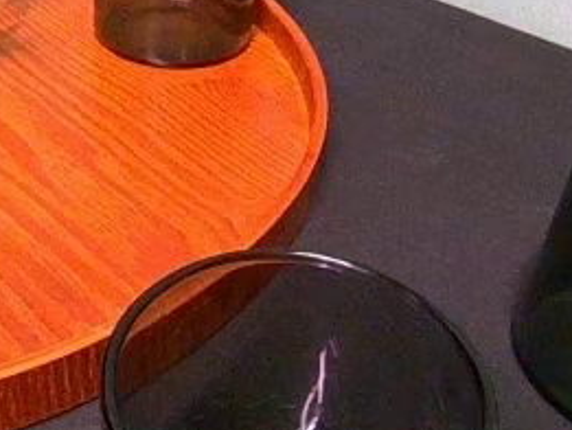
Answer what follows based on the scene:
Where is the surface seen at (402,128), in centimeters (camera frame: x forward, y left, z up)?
(33.5, -4.4, 3.3)

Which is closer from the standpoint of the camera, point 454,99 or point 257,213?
point 257,213

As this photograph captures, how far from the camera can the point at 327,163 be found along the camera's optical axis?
12.14 inches

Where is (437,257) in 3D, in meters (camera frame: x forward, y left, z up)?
(0.272, -0.047, -0.013)

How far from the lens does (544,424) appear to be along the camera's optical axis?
0.733ft

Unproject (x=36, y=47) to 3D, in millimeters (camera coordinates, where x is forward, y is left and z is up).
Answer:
(343, 101, 68)

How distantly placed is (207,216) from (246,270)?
93 millimetres

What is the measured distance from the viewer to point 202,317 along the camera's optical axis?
0.18 metres

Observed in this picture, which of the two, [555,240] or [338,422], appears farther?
[555,240]

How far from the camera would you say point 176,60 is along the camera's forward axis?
13.40 inches

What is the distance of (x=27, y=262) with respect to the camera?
24.0 centimetres

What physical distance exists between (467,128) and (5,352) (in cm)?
20.2

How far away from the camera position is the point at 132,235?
256 mm

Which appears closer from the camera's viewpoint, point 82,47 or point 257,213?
point 257,213

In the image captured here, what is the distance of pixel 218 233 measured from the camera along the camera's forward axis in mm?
262

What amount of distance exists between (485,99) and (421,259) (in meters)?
0.12

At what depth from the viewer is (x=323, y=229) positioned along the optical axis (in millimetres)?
277

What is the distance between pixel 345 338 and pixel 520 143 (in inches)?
7.05

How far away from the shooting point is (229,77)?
34.0 centimetres

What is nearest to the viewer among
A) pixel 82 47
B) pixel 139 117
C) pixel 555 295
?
pixel 555 295

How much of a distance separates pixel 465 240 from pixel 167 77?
0.13 meters

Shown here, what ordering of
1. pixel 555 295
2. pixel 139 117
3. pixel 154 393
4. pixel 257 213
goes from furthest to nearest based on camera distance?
1. pixel 139 117
2. pixel 257 213
3. pixel 555 295
4. pixel 154 393

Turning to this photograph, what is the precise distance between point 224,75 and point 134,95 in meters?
0.04
